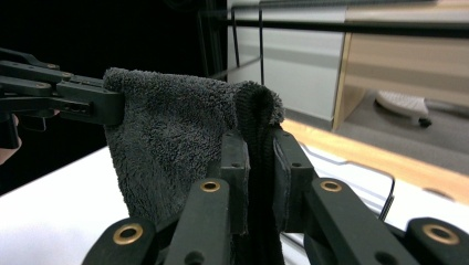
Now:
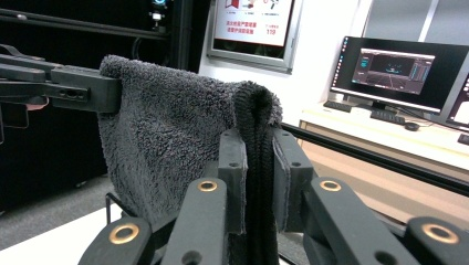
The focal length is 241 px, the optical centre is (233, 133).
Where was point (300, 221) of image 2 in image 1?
on the gripper
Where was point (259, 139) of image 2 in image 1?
moved
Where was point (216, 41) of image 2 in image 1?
out of view
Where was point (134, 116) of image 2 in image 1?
moved
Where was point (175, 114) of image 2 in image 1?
moved
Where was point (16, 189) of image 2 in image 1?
[95, 136]
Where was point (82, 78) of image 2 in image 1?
moved
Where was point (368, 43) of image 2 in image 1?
out of view
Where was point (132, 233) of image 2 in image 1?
on the gripper
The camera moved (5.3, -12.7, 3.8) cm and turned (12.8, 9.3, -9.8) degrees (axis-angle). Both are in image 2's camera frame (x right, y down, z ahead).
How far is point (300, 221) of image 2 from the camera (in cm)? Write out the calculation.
Match in image 1: it moves with the camera, so can't triangulate
Depth by eye ≈ 8.1 cm
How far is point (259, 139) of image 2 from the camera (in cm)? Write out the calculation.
Match in image 1: it moved, so can't triangulate
Depth by eye ≈ 9.9 cm
